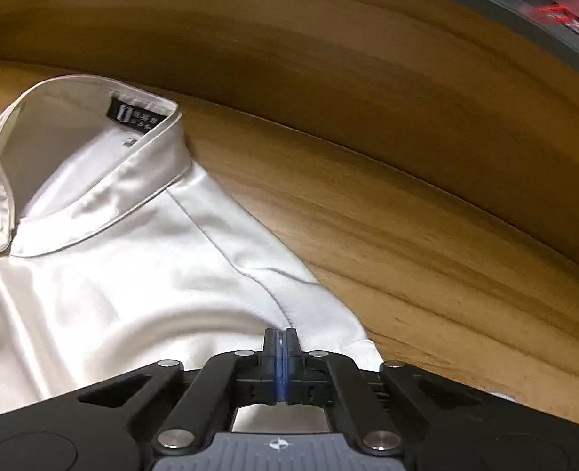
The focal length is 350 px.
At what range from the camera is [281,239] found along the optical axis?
19.6cm

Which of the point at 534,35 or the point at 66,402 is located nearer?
the point at 66,402

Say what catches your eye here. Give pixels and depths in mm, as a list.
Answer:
- white shirt [111, 276]: 177 mm

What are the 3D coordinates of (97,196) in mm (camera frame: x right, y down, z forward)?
(-117, -25, 192)

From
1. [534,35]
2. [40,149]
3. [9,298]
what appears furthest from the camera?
[40,149]

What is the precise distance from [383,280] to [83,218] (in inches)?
7.10

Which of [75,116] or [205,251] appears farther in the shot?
[75,116]

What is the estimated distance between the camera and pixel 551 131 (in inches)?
5.90

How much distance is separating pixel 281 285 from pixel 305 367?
0.274 feet

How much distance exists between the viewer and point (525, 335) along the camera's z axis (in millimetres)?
173

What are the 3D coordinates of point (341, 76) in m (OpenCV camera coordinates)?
(0.031, -0.096, 0.196)

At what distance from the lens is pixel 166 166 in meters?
0.20

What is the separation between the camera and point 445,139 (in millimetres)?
196

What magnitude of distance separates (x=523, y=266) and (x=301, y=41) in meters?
0.20

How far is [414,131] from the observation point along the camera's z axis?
204mm

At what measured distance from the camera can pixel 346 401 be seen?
6.9 cm

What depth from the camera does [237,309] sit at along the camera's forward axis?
0.17 meters

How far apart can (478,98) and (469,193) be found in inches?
2.82
